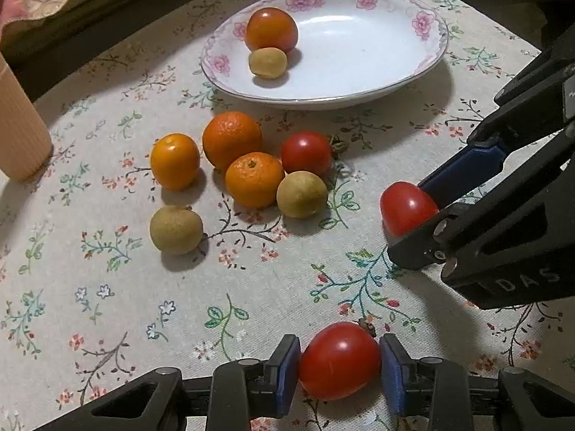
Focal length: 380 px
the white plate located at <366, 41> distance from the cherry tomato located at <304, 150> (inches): 5.7
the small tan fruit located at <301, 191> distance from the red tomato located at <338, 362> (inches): 3.5
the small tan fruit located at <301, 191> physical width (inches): 1.0
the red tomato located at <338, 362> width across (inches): 1.3
